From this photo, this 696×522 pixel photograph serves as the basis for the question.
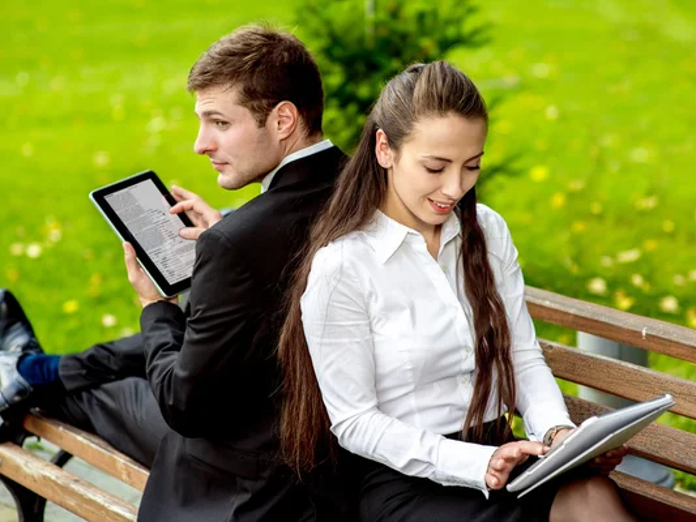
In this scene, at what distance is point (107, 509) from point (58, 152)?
22.8ft

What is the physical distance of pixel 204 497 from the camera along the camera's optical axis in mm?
3048

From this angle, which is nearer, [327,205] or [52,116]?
[327,205]

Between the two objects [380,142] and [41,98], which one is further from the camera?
[41,98]

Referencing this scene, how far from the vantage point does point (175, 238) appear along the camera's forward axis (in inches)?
131

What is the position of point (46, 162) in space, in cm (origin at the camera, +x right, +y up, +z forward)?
(-255, 83, 965)

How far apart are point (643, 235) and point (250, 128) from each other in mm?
4685

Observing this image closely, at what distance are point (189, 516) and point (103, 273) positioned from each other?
14.3 feet

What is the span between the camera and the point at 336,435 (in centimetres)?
280

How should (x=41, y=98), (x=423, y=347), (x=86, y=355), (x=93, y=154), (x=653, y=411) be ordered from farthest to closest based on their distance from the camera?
(x=41, y=98) > (x=93, y=154) > (x=86, y=355) > (x=423, y=347) > (x=653, y=411)

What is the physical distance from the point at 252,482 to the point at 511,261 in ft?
2.94

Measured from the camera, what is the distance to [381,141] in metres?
2.81

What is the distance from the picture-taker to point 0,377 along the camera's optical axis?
152 inches

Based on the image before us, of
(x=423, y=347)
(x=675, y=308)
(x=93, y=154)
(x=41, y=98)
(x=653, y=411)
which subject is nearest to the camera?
(x=653, y=411)

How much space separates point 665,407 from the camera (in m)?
2.36

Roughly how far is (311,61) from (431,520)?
1.27 m

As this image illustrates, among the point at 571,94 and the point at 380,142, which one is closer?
the point at 380,142

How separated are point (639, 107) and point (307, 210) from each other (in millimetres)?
7719

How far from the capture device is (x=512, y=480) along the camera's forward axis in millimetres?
2699

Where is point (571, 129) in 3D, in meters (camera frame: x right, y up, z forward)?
(1.87, 1.10, 9.56)

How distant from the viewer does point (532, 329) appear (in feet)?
9.97

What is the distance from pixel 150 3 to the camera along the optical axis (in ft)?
53.9

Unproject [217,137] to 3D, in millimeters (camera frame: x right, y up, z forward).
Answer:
(-345, 326, 3018)
